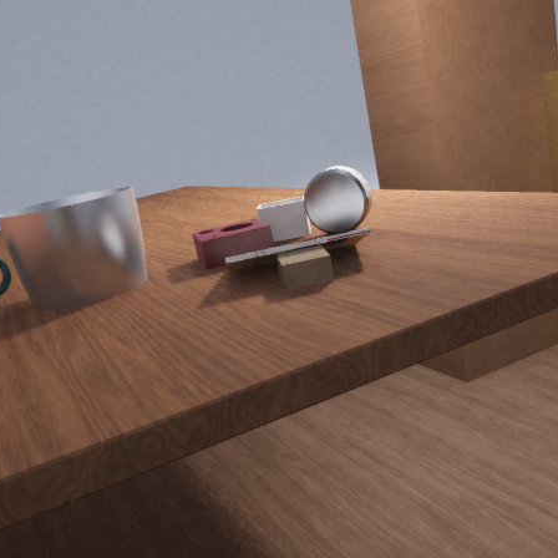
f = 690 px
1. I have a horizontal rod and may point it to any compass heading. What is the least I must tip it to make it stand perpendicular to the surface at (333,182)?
0°
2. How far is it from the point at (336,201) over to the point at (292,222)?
8 centimetres
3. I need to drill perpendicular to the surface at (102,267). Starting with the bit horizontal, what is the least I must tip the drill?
6°
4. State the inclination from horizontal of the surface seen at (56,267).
85°
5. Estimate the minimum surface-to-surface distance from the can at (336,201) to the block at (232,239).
6 centimetres
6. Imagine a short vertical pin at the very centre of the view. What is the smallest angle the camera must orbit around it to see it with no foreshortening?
13°
